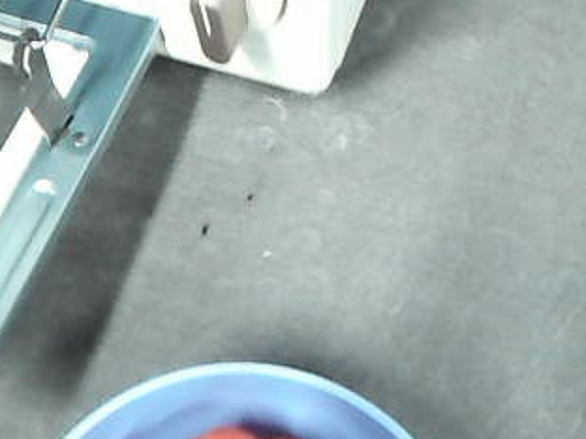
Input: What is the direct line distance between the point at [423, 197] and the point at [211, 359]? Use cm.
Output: 10.2cm
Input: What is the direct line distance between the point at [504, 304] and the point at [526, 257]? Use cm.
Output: 2.1cm
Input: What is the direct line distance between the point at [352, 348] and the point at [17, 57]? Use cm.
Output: 15.1cm
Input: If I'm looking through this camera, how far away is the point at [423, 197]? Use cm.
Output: 32.8cm
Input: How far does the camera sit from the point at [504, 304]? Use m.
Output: 0.310m
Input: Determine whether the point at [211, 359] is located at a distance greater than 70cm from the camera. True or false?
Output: false
